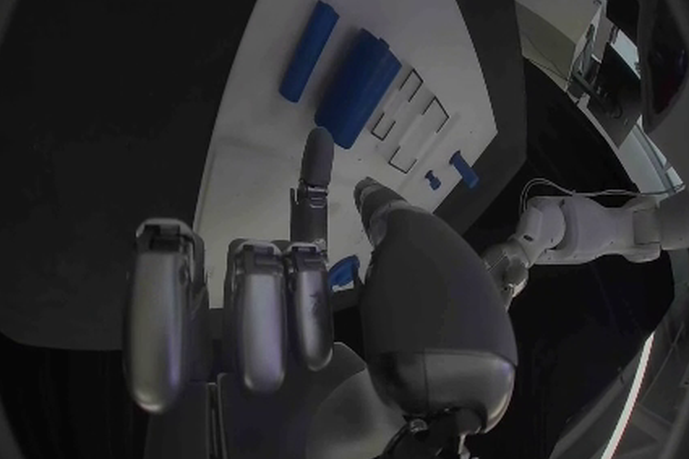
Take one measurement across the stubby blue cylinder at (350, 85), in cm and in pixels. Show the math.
True size ≈ 3.2 cm
Edges: (334, 76), (378, 103)
Size in the image = √((378 − 334)² + (103 − 76)²) = 52 px
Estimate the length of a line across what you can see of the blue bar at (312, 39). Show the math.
True size ≈ 5.2 cm
Edges: (286, 97), (329, 5)
Size in the image = √((329 − 286)² + (97 − 5)²) = 102 px
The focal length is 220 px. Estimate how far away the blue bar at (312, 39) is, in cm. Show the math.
Depth = focal length × true size ÷ size in the image = 220 × 5.2 ÷ 102 = 11.2 cm
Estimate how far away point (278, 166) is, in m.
0.176
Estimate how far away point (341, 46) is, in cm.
13.1
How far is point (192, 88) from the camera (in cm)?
10.9
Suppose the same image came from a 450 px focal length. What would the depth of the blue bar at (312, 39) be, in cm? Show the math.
Depth = focal length × true size ÷ size in the image = 450 × 5.2 ÷ 102 = 22.9 cm
